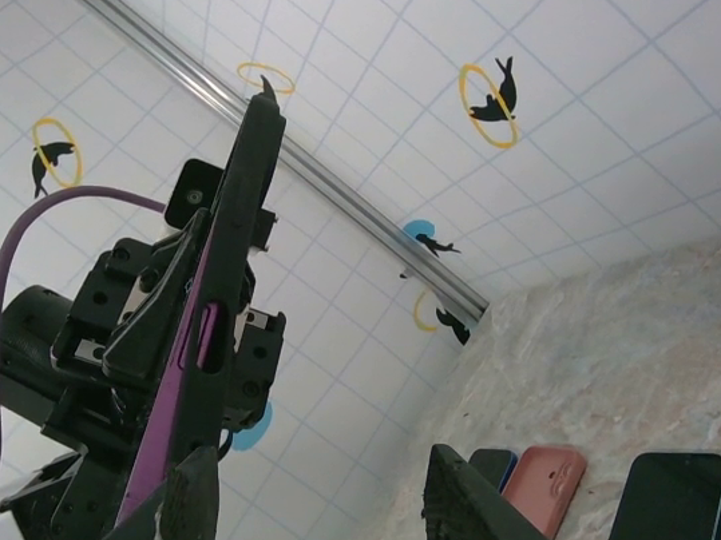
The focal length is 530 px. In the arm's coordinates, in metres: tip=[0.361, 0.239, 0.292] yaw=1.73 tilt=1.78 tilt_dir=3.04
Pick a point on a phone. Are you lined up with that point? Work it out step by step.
Phone: at (672, 529)
Where the gripper would land, going straight down: below the image
Offset right in the image ≈ 0.023 m
Offset up in the image ≈ 0.222 m
Image right, in the arm's axes = (cos(yaw), sin(yaw)) = (cos(1.73), sin(1.73)) = (-0.159, 0.987)
Image up, in the arm's axes = (-sin(yaw), cos(yaw)) = (-0.987, -0.159)
Move = offset right × image right + offset up × image up = 0.023 × (-0.159, 0.987) + 0.222 × (-0.987, -0.159) = (-0.223, -0.013) m
New position = tip + move = (0.361, 0.239) + (-0.223, -0.013) = (0.138, 0.226) m
Length of the move = √((-0.223)² + (-0.013)²) = 0.223 m
Lined up (within 0.02 m)? 0.223 ≥ 0.02, so no
